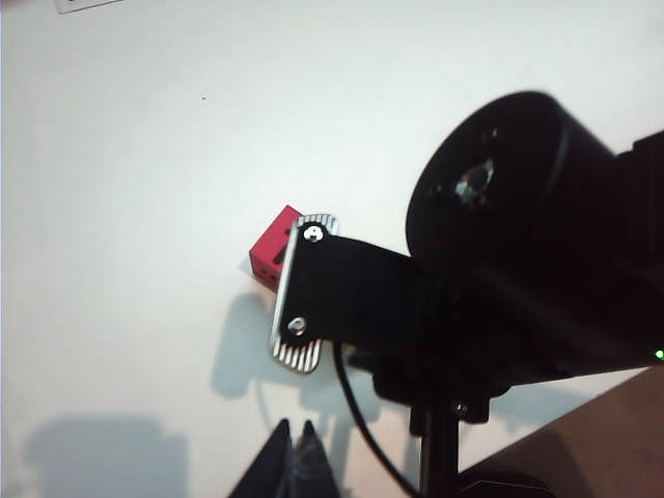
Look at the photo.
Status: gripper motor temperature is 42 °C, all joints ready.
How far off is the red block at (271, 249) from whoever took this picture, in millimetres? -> The image puts the red block at (271, 249) at a depth of 364 millimetres.
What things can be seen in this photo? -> Red block, black robotic gear, cable, white surface
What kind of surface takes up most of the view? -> It is a plain, smooth white surface, like a tabletop.
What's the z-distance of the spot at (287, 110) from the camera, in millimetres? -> Along the camera's viewing axis, the spot at (287, 110) is 473 millimetres out.
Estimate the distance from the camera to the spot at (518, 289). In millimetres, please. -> The spot at (518, 289) appears at a camera distance of 140 millimetres.
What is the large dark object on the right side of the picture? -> It is a black piece of robotic equipment with a rounded, cylindrical part.
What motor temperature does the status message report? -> 42 °C
